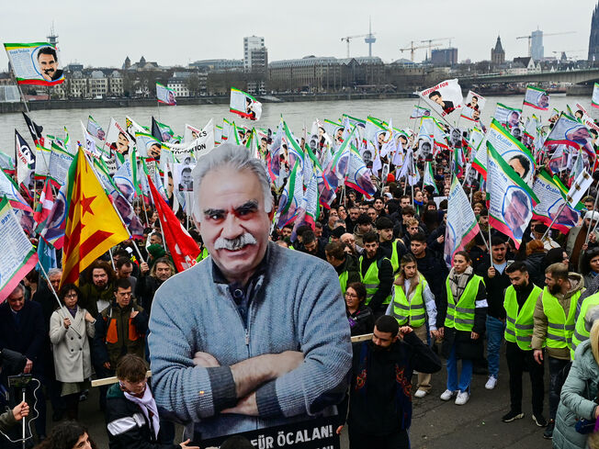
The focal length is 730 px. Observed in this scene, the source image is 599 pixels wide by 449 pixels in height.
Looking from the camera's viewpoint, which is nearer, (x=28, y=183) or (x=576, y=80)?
(x=28, y=183)

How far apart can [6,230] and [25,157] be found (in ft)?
31.1

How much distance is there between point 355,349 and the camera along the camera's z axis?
4728 millimetres

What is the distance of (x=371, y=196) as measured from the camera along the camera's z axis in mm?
13136

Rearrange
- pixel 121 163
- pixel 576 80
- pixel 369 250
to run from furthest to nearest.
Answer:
pixel 576 80
pixel 121 163
pixel 369 250

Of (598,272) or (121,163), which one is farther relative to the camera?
(121,163)

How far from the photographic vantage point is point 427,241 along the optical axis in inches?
379

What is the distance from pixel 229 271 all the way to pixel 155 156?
12.3 metres

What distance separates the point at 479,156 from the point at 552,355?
4502mm

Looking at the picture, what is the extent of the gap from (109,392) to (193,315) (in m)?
1.23

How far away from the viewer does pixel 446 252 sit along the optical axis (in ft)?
25.5

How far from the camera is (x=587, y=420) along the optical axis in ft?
13.9

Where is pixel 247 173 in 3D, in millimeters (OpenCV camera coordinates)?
(-220, -218, 3091)

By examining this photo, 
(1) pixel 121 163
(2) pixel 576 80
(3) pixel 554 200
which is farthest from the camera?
(2) pixel 576 80

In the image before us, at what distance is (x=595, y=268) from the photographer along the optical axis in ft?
23.5

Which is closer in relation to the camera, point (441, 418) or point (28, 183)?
point (441, 418)

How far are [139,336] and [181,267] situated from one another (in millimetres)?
813

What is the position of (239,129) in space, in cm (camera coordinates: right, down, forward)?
(-181, -287, 2191)

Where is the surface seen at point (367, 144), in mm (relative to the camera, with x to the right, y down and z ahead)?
(1551, -1813, 16570)

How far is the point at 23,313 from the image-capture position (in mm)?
6396

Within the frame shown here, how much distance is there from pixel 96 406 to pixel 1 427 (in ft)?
8.21

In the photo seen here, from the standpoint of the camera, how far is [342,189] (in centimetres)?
1380

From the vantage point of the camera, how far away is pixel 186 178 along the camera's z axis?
10580mm
